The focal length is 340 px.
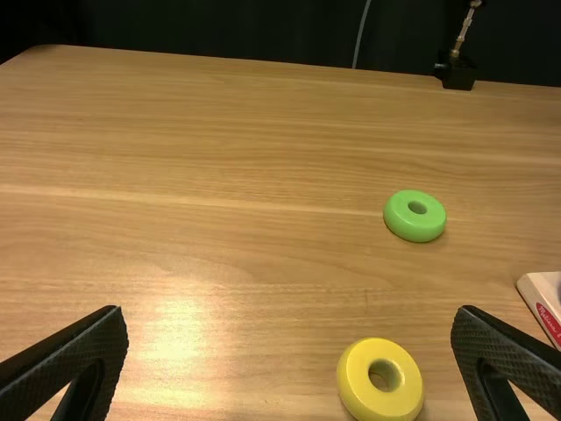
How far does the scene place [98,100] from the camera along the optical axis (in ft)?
1.425

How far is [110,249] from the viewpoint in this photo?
264 mm

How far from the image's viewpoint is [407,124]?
0.445m

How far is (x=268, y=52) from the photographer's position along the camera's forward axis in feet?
2.002

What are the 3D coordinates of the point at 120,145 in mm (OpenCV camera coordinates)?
(-175, -68, 365)

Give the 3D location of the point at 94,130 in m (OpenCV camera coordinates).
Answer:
(-0.213, -0.089, 0.383)

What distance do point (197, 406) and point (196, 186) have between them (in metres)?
0.193

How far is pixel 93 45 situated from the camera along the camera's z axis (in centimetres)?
62.6

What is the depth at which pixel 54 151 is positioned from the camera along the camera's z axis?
0.349m

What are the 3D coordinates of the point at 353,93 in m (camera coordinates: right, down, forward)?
(0.103, -0.170, 0.504)

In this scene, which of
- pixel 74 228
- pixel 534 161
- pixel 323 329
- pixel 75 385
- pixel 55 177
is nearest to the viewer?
pixel 75 385

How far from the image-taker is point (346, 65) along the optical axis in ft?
2.011

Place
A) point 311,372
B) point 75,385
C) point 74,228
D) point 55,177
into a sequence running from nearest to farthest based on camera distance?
point 75,385, point 311,372, point 74,228, point 55,177

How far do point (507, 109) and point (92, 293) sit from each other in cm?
57.5

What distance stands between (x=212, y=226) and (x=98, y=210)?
3.93 inches

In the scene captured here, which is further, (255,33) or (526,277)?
(255,33)

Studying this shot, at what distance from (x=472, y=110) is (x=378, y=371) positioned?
433 millimetres

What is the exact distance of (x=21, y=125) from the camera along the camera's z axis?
37.9 cm

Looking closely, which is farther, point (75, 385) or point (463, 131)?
point (463, 131)

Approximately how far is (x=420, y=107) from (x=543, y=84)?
0.330 m

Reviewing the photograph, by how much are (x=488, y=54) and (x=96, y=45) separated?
700 mm

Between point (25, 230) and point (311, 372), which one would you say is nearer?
point (311, 372)

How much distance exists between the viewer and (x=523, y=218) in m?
0.325
